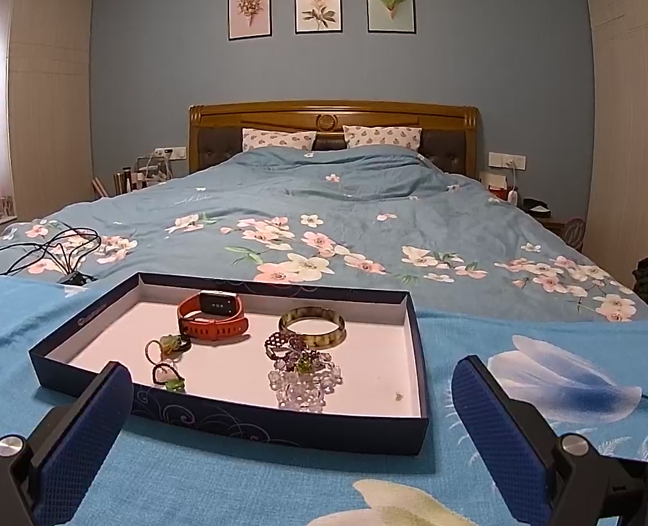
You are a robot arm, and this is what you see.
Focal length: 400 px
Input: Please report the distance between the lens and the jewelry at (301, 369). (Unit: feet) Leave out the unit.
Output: 1
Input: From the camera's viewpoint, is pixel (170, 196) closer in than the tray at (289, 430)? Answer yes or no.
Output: No.
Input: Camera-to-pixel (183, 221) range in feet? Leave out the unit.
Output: 3
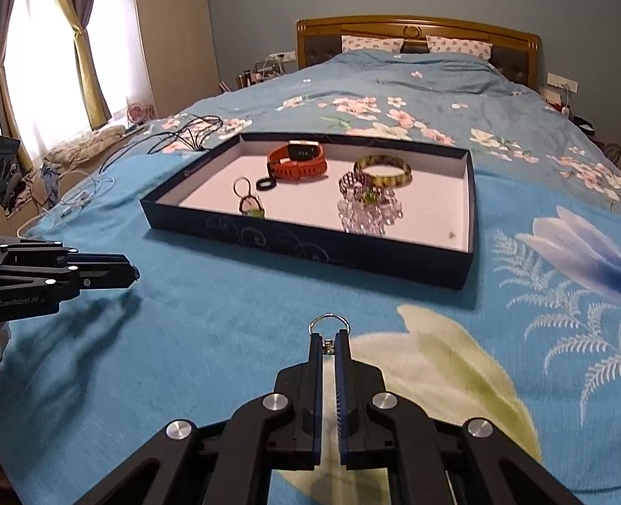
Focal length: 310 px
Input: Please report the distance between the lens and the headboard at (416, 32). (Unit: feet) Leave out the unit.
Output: 5
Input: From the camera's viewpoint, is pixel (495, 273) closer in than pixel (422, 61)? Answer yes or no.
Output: Yes.
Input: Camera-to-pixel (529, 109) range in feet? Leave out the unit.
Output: 3
